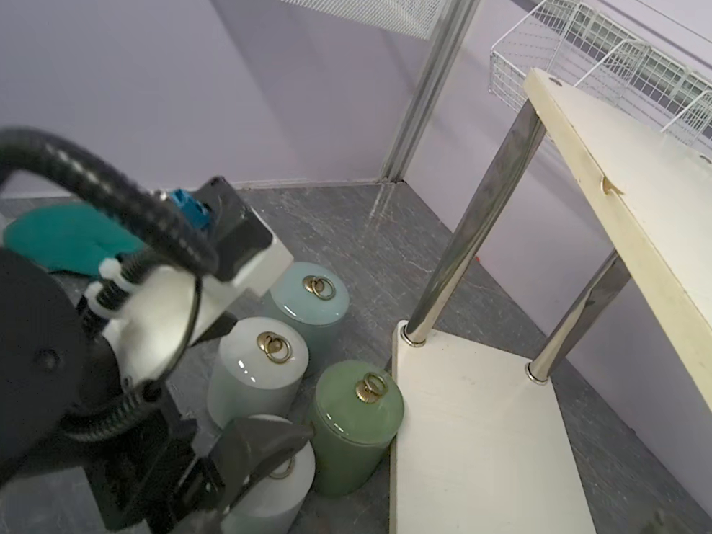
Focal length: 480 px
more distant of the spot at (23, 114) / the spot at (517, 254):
The spot at (517, 254).
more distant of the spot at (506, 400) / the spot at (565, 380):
The spot at (565, 380).
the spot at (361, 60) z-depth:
753 millimetres.
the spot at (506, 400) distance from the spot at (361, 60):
519 millimetres.
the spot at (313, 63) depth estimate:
714 millimetres.
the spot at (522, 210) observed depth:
740 millimetres.
